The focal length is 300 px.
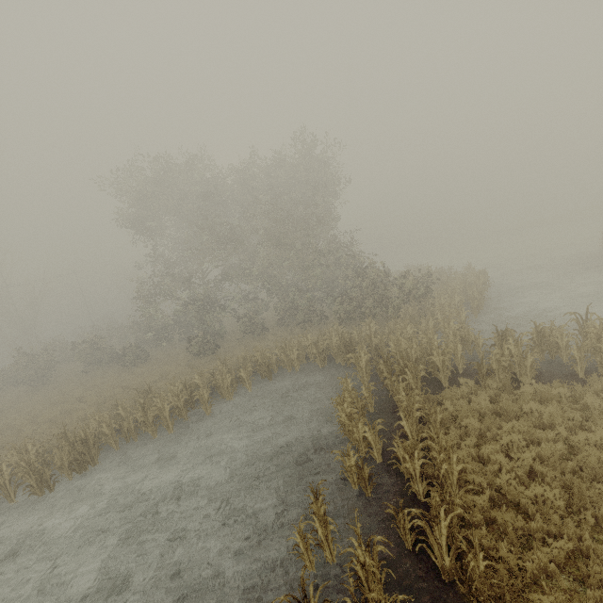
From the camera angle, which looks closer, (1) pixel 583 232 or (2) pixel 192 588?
(2) pixel 192 588

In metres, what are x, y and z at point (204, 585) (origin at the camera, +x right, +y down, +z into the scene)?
(-2.25, 6.63, 7.04)

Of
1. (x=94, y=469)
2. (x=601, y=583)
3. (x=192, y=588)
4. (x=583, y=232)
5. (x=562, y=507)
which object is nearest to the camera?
(x=601, y=583)

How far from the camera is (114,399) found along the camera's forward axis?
735 inches

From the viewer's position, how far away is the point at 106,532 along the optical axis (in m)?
9.36

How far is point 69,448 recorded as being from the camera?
489 inches

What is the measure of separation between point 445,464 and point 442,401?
5.20 metres

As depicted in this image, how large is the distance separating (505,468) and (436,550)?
3.18m

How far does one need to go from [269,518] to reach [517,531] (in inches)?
231

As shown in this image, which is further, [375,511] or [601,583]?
[375,511]

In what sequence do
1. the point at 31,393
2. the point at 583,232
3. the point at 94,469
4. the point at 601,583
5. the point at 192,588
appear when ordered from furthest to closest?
the point at 583,232
the point at 31,393
the point at 94,469
the point at 192,588
the point at 601,583

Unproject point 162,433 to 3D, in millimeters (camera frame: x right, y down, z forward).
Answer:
(-6676, 6360, 14484)

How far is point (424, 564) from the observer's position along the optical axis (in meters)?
6.24

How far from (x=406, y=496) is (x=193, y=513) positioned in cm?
638

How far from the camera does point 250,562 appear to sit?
7.30 m

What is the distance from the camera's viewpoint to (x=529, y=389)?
10.0 metres

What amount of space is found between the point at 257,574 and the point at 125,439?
10.4 metres

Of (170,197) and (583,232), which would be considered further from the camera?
(583,232)

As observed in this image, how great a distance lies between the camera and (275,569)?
22.9 ft

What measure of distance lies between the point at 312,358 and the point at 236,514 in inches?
368

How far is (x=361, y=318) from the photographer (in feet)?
70.8

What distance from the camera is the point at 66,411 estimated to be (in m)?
20.2
